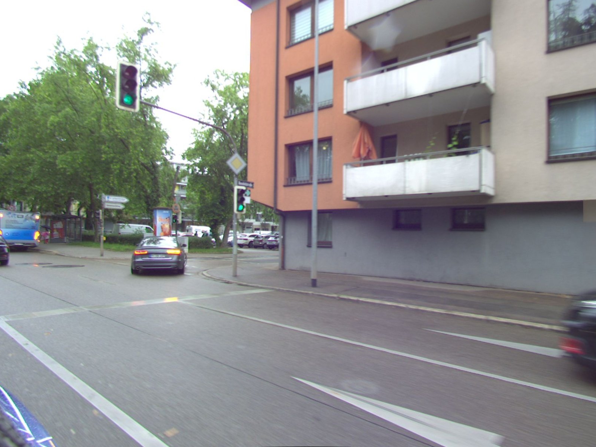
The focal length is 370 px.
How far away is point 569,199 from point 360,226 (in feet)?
20.2

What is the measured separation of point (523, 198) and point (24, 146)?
39.2 m

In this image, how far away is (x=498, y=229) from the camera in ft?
33.8

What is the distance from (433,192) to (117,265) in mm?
15496

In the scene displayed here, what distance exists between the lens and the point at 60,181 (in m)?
31.8

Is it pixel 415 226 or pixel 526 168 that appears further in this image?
pixel 415 226

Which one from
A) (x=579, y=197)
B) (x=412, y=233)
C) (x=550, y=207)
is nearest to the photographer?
(x=579, y=197)

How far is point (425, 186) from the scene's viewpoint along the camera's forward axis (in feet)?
33.8

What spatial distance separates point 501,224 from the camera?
10254 mm

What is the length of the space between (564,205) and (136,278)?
43.5 ft

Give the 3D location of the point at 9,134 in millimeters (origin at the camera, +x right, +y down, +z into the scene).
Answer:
(-27273, -8225, 36019)

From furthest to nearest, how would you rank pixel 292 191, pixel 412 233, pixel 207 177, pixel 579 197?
pixel 207 177, pixel 292 191, pixel 412 233, pixel 579 197

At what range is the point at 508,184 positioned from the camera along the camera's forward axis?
9807mm

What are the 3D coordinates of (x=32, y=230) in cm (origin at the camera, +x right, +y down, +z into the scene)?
(-1919, 49, 2751)

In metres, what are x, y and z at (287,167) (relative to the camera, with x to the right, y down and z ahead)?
(-0.44, -2.22, 15.17)

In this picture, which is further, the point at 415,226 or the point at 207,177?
the point at 207,177

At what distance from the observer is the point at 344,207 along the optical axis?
13.2 m

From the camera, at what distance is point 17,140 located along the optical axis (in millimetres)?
35998

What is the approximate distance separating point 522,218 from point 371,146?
487cm

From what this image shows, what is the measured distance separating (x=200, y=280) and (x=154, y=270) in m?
1.71

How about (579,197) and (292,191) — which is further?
(292,191)

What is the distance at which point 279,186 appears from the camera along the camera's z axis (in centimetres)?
1517

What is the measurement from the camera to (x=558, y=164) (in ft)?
29.8
